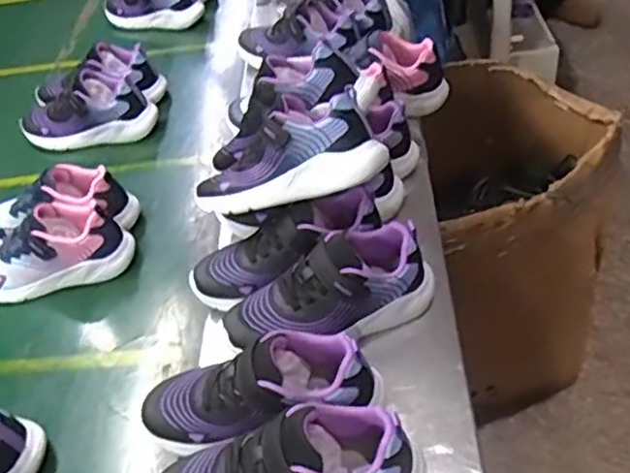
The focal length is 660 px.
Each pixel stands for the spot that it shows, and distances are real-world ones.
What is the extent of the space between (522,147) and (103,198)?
92.9cm

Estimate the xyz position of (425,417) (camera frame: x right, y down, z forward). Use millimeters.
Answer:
(103, 169, 612)

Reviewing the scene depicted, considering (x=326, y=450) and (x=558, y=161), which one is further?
(x=558, y=161)

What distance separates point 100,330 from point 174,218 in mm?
205

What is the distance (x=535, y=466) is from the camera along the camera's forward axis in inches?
52.11

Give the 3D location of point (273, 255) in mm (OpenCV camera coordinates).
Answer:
(-43, 20, 692)

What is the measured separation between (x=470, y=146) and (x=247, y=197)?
922 mm

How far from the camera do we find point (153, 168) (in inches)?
38.90

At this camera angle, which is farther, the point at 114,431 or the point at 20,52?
the point at 20,52

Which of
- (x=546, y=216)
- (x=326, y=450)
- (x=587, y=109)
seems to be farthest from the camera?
(x=587, y=109)

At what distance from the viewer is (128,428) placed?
669 millimetres

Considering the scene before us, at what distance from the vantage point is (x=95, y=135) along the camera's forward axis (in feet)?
3.391

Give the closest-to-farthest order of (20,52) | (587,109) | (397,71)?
(397,71) → (587,109) → (20,52)

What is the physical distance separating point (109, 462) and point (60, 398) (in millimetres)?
102

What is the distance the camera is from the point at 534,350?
4.151 ft

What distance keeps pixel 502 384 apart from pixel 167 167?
785mm

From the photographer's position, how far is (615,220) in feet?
5.790

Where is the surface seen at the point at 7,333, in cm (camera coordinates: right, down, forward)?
(-37.0, 11.7, 78.7)

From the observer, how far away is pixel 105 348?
742 mm

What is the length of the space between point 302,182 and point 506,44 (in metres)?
1.437

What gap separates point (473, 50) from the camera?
2176mm

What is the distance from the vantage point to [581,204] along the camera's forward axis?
107.8cm

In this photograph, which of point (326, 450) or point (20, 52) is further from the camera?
point (20, 52)
